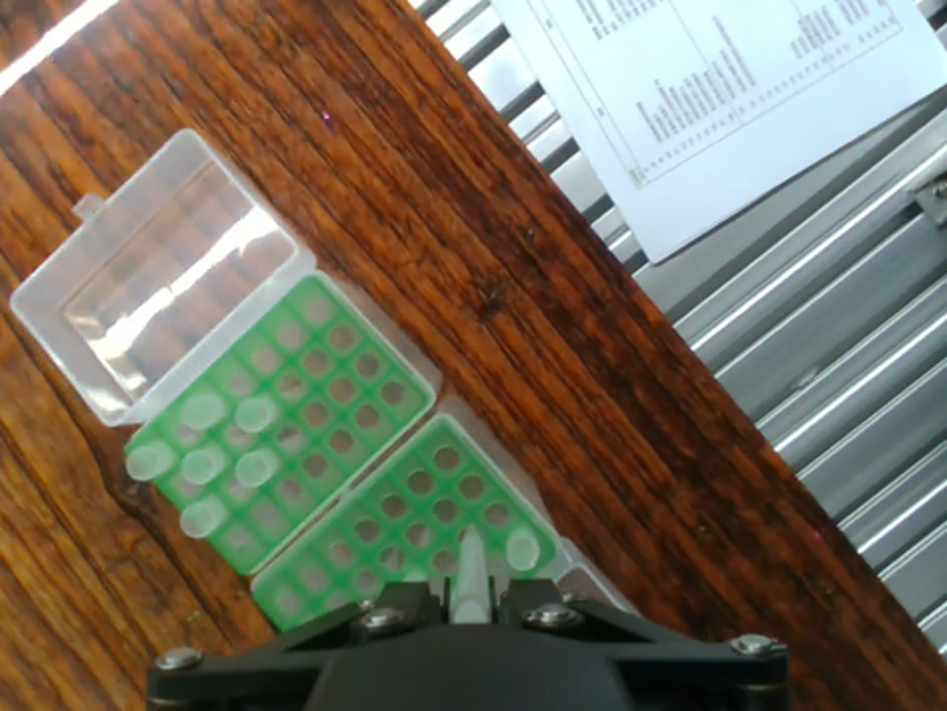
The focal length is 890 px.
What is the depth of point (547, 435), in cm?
54.6
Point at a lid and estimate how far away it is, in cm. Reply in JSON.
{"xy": [174, 267], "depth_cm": 54.1}
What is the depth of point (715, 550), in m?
0.546
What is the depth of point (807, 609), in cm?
54.6
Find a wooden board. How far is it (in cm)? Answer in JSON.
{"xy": [30, 581], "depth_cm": 55.6}
